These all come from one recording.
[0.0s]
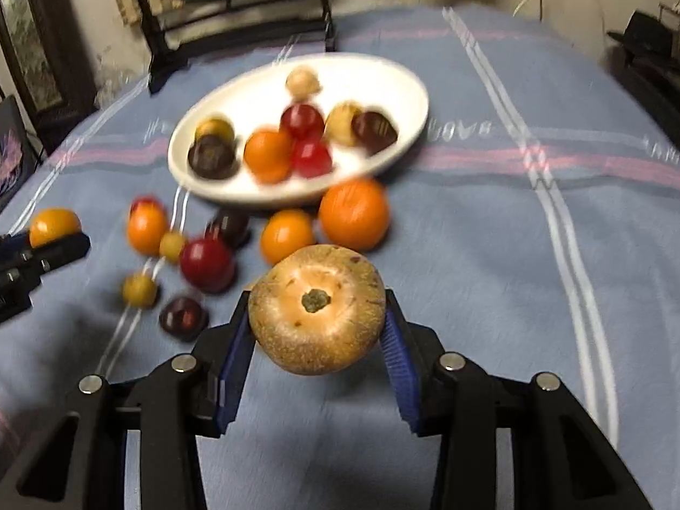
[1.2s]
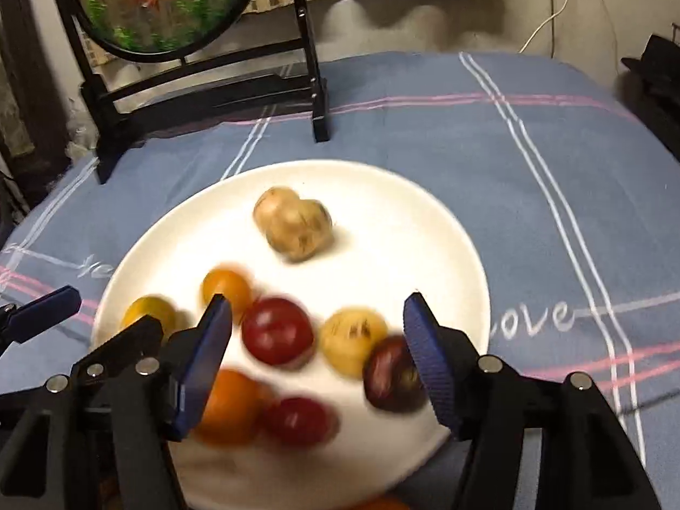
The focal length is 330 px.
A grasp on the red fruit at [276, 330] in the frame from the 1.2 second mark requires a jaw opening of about 1.6 inches.
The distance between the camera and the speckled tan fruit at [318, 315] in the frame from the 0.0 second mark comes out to 3.8 inches.
